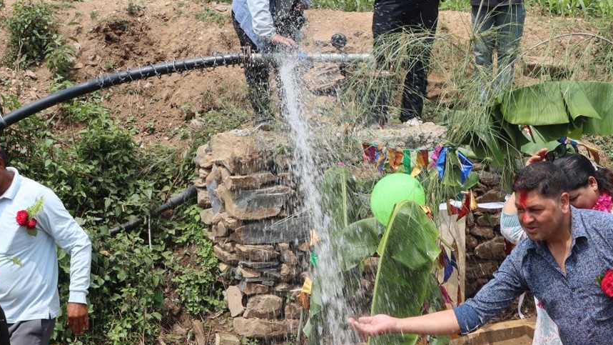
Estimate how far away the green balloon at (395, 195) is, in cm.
470.3
